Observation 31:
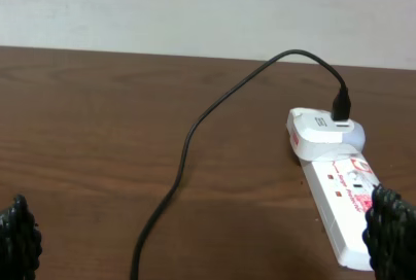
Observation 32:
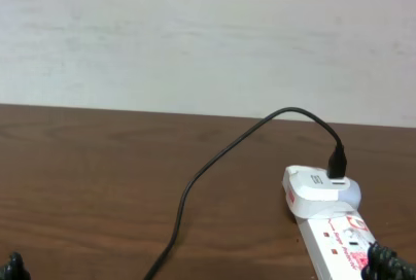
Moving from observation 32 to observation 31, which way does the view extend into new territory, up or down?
down
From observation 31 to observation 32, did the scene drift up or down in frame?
down
